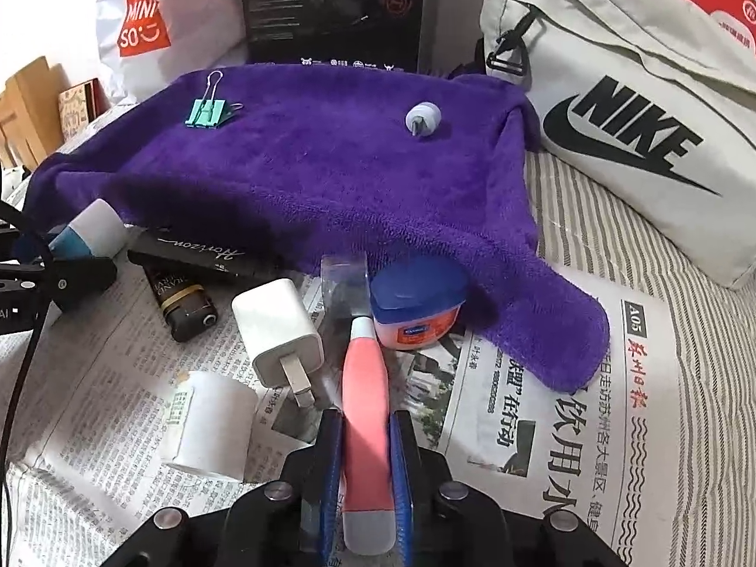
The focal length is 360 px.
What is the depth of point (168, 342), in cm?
14.5
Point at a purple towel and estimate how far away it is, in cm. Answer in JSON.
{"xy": [317, 168], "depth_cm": 21.0}
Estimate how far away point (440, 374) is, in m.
0.139
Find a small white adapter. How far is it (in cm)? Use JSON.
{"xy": [281, 340], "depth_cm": 11.7}
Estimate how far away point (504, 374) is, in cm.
13.8
